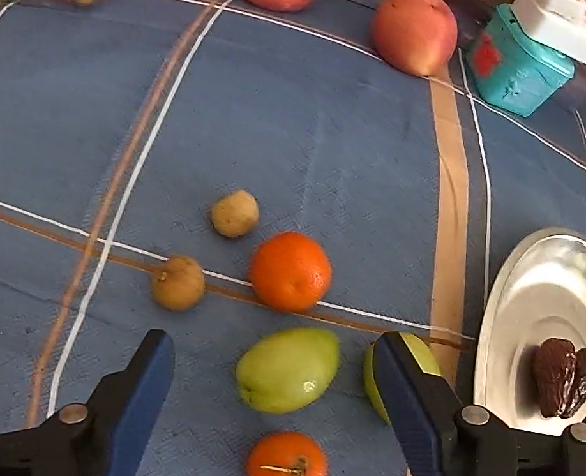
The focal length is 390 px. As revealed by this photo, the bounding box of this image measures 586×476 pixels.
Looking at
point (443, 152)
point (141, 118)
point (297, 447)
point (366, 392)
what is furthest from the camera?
point (443, 152)

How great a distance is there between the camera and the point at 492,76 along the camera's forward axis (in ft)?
1.014

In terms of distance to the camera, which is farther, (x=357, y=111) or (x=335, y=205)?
(x=357, y=111)

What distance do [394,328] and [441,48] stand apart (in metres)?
0.222

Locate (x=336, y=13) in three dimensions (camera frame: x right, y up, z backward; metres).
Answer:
(0.043, 0.210, -0.322)

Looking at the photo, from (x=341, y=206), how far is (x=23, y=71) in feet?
0.807

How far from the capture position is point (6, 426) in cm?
13.8

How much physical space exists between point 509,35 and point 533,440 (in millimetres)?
334

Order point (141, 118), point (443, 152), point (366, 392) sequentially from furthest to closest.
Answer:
point (443, 152)
point (141, 118)
point (366, 392)

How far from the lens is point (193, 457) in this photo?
0.161 metres

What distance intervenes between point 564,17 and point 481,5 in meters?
0.103

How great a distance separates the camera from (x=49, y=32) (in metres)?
0.235

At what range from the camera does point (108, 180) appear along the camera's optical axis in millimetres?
204

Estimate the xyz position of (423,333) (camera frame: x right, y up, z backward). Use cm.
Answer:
(7.7, -5.6, -21.6)

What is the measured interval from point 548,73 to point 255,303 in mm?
319

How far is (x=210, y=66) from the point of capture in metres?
0.251

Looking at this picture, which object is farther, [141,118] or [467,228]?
[467,228]

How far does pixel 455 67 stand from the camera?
338mm

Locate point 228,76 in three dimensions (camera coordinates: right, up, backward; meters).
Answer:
(-0.044, 0.112, -0.251)

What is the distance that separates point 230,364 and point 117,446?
0.397ft

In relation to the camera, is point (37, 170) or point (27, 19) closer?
point (37, 170)

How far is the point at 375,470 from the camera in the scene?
0.585 ft

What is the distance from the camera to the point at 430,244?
0.782ft
